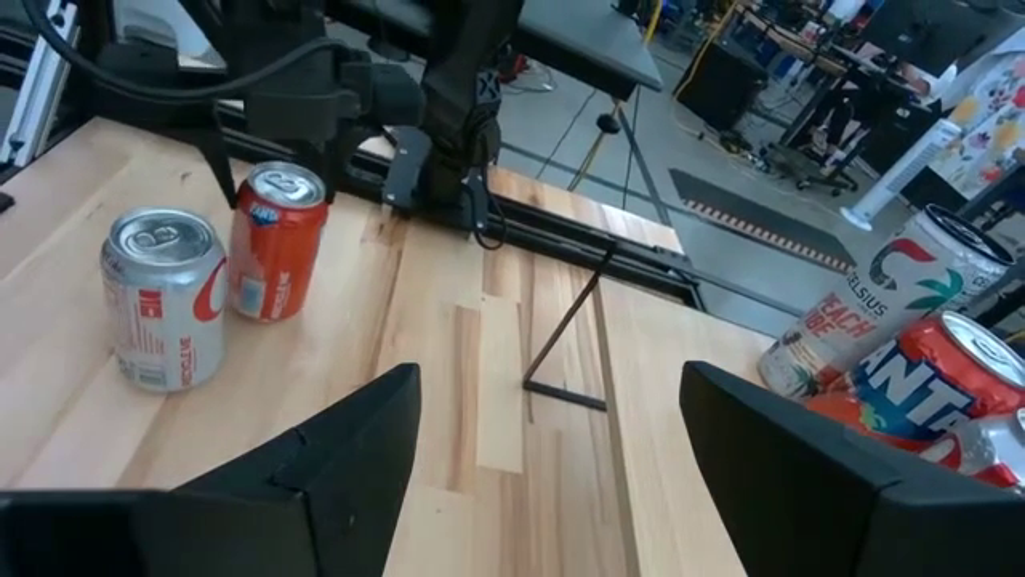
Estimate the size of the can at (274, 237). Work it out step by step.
Actual size ≈ 12.8 cm
Edge pixels: (254, 317), (293, 163)
Apparent size = sqrt((293 - 254)^2 + (317 - 163)^2) = 159 px
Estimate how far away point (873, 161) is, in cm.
401.7
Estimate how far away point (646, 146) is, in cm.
344.0
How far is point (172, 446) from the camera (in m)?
0.341
